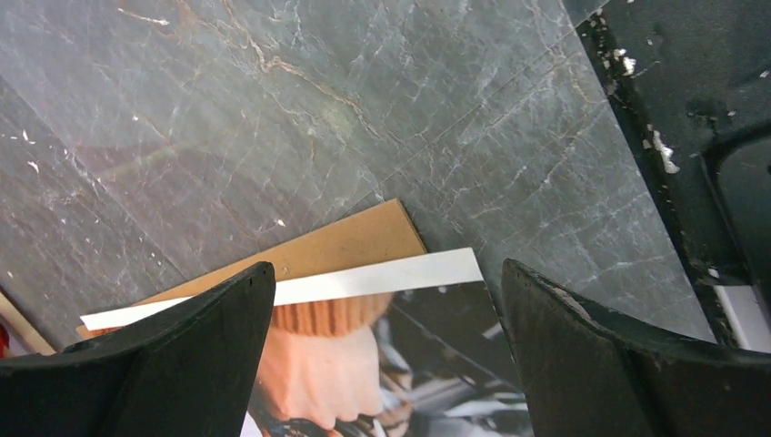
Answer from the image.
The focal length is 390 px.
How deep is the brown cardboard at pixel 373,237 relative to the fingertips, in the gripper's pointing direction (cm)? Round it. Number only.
3
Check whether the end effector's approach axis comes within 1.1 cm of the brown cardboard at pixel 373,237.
no
